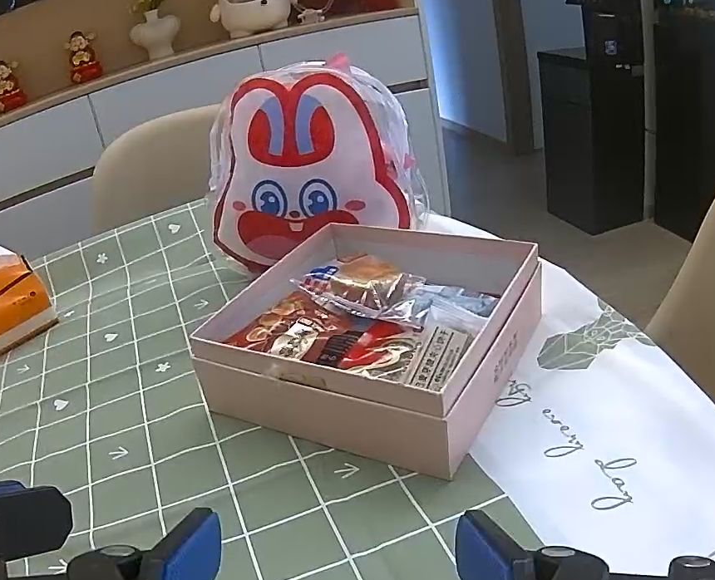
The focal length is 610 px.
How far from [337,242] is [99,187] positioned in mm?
663

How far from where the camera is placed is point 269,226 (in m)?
0.601

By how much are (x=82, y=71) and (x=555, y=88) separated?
173.7 centimetres

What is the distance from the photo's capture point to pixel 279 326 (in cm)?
44.1

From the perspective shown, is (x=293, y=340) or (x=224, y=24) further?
(x=224, y=24)

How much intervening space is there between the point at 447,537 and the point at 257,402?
6.64 inches

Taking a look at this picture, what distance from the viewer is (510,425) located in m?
0.398

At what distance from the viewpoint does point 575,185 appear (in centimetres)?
243.1

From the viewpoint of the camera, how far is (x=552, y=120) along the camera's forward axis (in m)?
2.419

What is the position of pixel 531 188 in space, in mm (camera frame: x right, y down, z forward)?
(841, -507, 2915)

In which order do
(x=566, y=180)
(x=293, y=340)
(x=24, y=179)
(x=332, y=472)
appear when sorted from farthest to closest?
1. (x=566, y=180)
2. (x=24, y=179)
3. (x=293, y=340)
4. (x=332, y=472)

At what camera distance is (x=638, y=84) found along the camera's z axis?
86.42 inches

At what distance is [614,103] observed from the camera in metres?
2.208

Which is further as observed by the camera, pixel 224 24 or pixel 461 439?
pixel 224 24

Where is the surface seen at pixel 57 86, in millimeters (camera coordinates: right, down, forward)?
(-817, -592, 1521)

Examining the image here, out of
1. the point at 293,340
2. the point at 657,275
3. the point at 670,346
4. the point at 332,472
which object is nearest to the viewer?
the point at 332,472

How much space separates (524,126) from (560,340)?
9.973 feet

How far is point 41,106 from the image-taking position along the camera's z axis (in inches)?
51.89

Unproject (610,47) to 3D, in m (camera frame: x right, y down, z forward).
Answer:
(0.981, -0.971, 2.160)

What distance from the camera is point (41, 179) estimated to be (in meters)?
1.378

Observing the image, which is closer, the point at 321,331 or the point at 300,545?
the point at 300,545

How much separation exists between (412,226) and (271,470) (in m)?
0.289

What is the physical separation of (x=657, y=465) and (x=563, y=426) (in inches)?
2.75
